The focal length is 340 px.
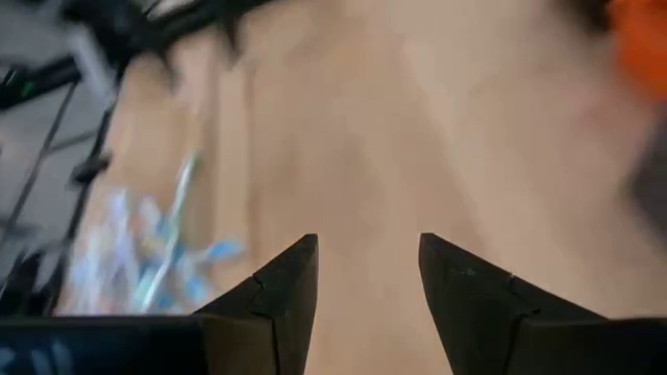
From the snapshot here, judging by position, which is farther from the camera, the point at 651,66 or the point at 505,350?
the point at 651,66

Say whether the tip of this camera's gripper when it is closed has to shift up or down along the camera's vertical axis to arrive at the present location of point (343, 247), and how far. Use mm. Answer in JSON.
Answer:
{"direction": "down", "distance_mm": 31}

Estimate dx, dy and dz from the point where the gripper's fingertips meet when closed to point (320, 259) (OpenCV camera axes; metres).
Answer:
(-0.023, 0.042, 0.177)

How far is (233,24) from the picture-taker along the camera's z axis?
21.8cm

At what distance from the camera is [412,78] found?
360mm

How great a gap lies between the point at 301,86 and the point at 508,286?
37.6 cm

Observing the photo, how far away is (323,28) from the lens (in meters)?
0.456

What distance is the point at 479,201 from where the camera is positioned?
27.0 centimetres

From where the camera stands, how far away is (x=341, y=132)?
352 millimetres

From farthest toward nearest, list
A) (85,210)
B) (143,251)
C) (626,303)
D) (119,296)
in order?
(85,210) > (143,251) > (119,296) > (626,303)

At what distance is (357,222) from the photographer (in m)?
0.293

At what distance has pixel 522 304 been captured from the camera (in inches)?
2.41

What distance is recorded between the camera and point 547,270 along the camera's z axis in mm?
231

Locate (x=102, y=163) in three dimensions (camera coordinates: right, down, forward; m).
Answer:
(-0.307, -0.034, 0.440)

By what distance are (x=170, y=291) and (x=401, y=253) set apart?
21.5 centimetres

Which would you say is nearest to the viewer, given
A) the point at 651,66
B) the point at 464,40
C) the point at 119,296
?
the point at 651,66

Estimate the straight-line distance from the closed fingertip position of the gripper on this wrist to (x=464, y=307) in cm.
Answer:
3.9

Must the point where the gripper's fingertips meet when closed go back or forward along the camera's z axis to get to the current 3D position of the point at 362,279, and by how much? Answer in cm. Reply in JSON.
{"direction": "forward", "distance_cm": 15.7}

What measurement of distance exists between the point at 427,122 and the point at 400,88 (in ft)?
0.192

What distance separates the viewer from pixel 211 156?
1.291 feet

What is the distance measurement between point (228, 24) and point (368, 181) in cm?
17.0

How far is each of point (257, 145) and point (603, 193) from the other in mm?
319

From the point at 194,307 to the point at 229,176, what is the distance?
0.139 metres

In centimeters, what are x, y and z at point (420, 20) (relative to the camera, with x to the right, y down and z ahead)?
(10.3, -20.4, 40.5)

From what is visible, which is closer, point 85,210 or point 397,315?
point 397,315

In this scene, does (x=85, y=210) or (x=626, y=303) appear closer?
(x=626, y=303)

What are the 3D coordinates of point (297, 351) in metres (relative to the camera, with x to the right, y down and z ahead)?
(-0.008, 0.037, 0.076)
